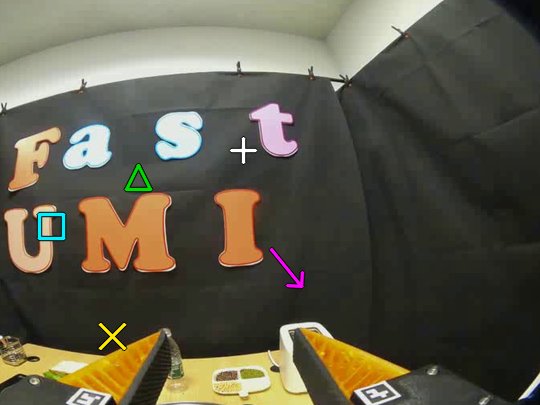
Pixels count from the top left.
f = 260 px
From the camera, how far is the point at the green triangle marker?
around 925 mm
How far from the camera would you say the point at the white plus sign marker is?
around 1067 mm
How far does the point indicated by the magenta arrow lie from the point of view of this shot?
around 986 mm
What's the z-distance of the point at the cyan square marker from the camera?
around 705 mm
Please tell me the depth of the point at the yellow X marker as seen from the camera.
around 752 mm
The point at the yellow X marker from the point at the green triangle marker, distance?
around 760 mm
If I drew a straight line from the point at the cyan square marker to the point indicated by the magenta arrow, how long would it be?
around 1031 mm
